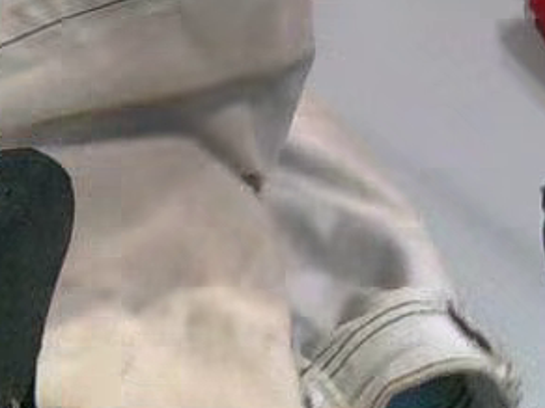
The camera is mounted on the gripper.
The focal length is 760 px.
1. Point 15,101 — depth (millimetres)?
Around 229 millimetres.
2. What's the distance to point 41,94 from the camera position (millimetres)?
235 millimetres or so.
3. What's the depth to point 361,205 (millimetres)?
It's 366 millimetres away.
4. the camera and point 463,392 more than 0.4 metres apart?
Nope.
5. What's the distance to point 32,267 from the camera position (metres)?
It's roughly 0.086 metres from the lens.
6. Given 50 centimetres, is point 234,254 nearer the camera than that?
Yep.
